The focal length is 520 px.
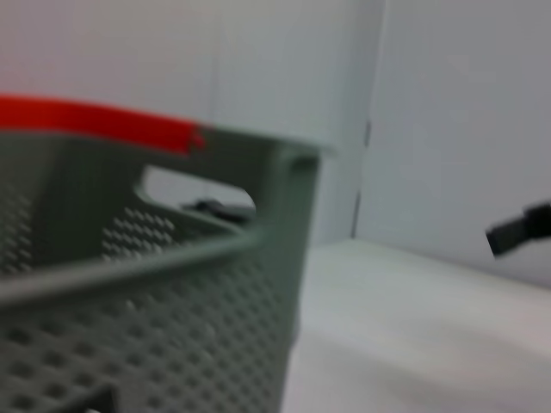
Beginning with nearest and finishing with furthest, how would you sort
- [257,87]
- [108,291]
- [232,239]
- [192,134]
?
[108,291]
[232,239]
[192,134]
[257,87]

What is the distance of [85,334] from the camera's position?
0.17 metres

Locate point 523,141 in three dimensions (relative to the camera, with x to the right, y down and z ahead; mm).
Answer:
(373, -102, 782)

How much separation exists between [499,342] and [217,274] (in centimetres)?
44.8

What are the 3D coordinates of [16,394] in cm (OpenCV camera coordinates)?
(-7.3, 5.3, 15.2)

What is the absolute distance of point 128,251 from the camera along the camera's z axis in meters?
0.40

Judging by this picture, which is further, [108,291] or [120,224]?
[120,224]

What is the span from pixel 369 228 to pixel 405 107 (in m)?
0.22

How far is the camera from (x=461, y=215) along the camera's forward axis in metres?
0.84

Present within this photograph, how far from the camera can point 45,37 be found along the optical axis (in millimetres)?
421

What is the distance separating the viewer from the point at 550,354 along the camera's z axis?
0.55 meters

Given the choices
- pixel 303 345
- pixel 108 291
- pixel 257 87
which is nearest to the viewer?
pixel 108 291

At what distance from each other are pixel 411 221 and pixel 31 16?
65.8 cm

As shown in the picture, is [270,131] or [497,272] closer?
[270,131]

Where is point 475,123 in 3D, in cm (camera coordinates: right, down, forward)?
(31.6, -13.4, 81.4)

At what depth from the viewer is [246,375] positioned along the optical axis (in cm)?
25.3

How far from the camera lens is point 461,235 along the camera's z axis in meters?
0.84

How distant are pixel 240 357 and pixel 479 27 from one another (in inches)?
28.66

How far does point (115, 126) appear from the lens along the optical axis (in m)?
0.40

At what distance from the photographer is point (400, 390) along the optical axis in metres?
0.44

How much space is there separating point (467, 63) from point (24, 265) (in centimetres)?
68.9

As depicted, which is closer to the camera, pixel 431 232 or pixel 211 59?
pixel 211 59

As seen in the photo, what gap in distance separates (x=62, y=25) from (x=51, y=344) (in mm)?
348
